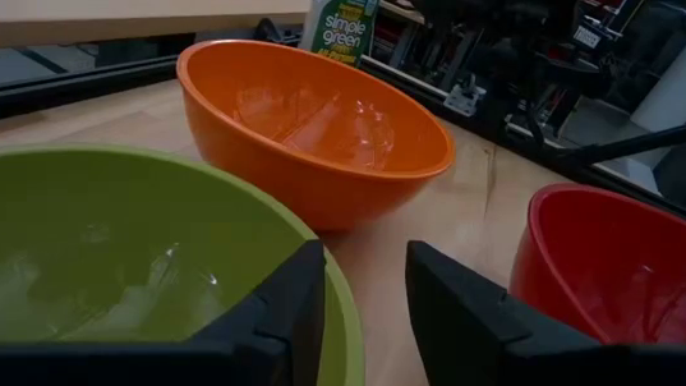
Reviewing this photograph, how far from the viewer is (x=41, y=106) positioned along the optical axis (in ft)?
1.143

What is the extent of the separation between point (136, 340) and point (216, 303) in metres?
0.042

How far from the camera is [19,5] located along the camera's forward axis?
417 mm

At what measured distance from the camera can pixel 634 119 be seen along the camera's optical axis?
4335 millimetres

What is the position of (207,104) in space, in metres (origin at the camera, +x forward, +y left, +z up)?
(0.251, 0.083, 0.054)

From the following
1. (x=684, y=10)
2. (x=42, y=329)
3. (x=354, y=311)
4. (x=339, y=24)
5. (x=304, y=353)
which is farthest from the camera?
(x=684, y=10)

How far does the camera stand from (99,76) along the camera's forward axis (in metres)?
0.395

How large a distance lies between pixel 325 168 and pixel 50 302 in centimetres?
15.4

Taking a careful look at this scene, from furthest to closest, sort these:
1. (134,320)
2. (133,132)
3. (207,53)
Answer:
(133,132)
(207,53)
(134,320)

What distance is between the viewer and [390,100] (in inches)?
16.00

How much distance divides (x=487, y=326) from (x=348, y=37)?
642 millimetres

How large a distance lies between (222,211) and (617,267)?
300 millimetres

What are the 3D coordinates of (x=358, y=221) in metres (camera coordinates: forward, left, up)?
(0.302, -0.011, -0.021)

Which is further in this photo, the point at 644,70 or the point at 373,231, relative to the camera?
the point at 644,70

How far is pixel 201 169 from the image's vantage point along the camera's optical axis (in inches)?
8.53

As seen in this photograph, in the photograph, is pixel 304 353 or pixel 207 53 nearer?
pixel 304 353

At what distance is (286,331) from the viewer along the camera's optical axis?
61 millimetres

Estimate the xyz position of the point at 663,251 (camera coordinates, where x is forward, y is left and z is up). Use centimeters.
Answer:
(32.9, -25.4, -4.6)

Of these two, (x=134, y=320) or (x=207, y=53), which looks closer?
(x=134, y=320)

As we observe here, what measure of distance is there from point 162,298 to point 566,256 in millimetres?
278

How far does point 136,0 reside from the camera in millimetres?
562

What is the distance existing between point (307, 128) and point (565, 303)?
29.4 centimetres

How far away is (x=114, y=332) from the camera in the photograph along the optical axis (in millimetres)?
203
